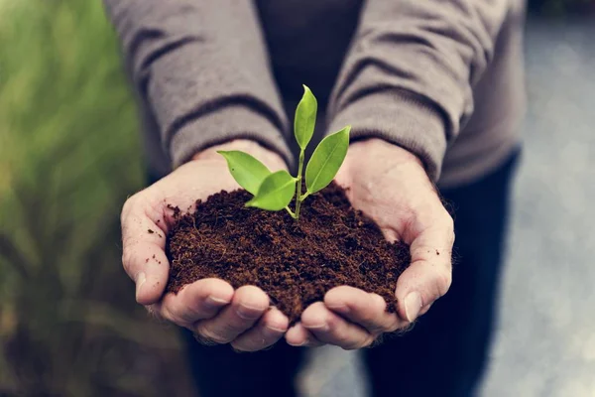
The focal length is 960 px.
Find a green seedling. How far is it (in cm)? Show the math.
Position in the image: (283, 180)
Edge pixels: (246, 202), (349, 126)
Span in pixels = sqrt((349 - 246)^2 + (202 - 126)^2) = 128 px
True span: about 7.8 cm
Depth = focal length * true span / span in pixels = 960 * 7.8 / 128 = 58.5 cm
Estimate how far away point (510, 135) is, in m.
0.810
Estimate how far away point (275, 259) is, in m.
0.602
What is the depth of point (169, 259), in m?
0.614
